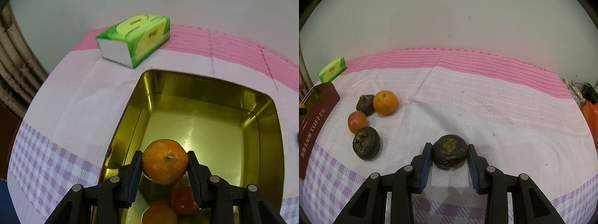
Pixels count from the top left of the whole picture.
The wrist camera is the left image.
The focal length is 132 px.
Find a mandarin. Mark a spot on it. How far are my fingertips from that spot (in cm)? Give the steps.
Where the fingertips would meet: pixel (164, 155), depth ≈ 13.1 cm
Mandarin: pixel (165, 160), depth ≈ 9.9 cm
Forward = object depth - fingertip depth = 9.9 - 13.1 = -3.2 cm
Right of the fingertips ≈ 0.0 cm
Down from the fingertips ≈ -0.4 cm
Distance = √(forward² + right² + down²) = √((-3.2)² + 0.0² + (-0.4)²) = 3.2 cm
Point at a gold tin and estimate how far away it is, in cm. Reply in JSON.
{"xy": [270, 137], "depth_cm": 12.5}
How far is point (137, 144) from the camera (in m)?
0.157
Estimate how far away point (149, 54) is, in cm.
23.8
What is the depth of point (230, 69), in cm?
21.8
